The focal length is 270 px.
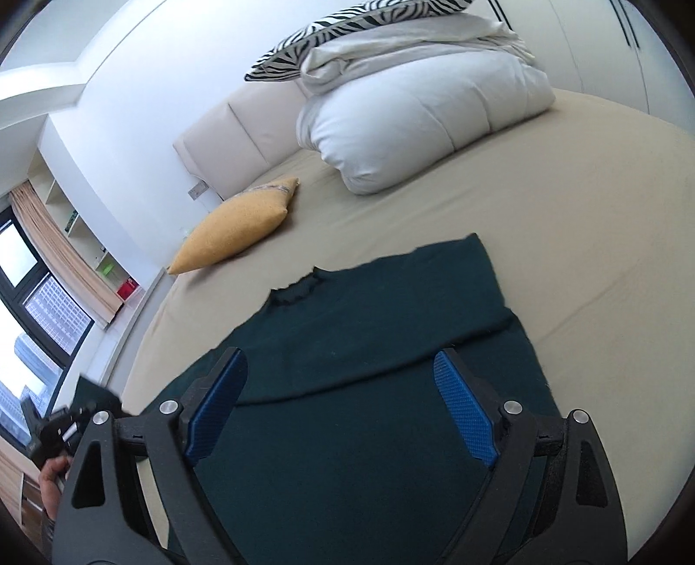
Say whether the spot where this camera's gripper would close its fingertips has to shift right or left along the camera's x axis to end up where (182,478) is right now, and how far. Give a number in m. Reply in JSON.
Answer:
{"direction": "left", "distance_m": 0.039}

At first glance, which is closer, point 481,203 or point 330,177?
point 481,203

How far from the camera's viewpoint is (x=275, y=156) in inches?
63.80

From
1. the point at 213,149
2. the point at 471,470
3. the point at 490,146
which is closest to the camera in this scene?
the point at 471,470

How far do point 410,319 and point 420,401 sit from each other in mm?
89

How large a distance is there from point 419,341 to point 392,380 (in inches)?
1.73

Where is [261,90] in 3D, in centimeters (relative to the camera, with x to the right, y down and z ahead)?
(-52.3, -123.4, 135.9)

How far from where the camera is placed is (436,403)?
0.603 ft

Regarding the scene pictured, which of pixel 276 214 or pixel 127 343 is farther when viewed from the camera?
pixel 127 343

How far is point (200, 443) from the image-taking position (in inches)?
2.38

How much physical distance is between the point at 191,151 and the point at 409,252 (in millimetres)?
1993

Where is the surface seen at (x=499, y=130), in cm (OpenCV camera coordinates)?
(32.5, -31.2, 42.2)

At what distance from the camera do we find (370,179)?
452 mm

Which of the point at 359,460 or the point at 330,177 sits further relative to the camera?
the point at 330,177

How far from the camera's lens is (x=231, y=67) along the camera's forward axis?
4.364 feet

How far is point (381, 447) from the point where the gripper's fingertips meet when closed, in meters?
0.11

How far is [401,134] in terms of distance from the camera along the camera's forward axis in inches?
15.71

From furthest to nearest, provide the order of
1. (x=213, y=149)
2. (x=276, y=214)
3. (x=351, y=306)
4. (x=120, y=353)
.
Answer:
(x=213, y=149)
(x=120, y=353)
(x=276, y=214)
(x=351, y=306)

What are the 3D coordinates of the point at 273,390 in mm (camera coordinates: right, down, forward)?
(-78, 124, 281)

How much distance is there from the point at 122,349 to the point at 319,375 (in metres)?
1.58

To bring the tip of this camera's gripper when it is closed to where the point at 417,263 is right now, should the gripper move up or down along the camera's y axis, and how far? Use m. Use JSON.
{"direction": "up", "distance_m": 0.058}

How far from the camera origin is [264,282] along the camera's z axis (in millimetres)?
501

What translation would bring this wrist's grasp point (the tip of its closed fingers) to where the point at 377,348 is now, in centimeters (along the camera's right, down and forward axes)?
(3.3, 2.8, 12.5)

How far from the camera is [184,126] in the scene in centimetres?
156.7

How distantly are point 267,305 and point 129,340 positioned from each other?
1.48 metres

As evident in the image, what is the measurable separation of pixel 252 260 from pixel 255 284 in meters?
0.12

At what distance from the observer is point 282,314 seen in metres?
0.38
